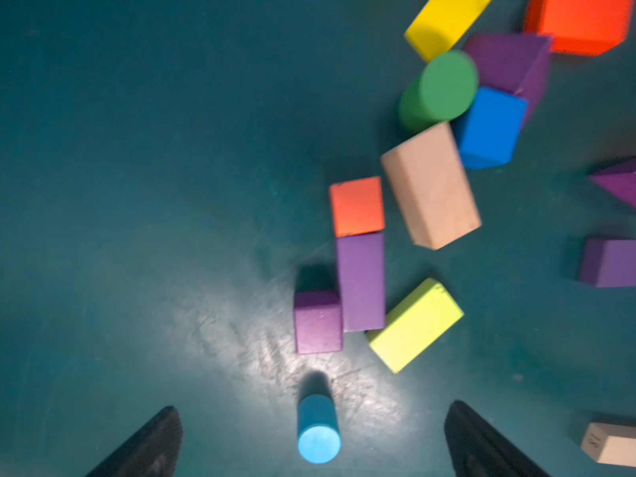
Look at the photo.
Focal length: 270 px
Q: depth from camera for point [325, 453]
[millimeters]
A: 169 millimeters
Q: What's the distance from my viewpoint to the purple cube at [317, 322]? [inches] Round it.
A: 6 inches
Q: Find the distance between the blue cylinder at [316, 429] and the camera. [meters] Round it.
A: 0.17 meters
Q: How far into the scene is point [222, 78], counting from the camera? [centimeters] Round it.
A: 17 centimeters
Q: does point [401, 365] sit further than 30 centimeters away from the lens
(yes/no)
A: No
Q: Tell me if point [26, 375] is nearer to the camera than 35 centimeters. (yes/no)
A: Yes
